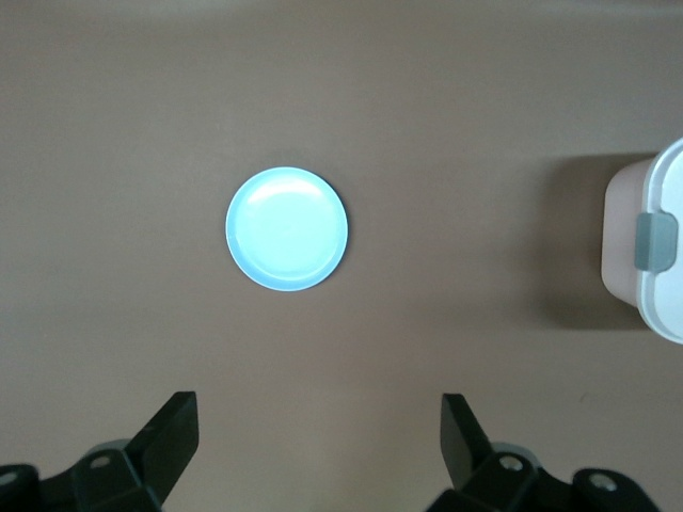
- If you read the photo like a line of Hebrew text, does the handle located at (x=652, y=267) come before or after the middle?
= before
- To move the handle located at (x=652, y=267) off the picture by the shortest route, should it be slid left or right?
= right
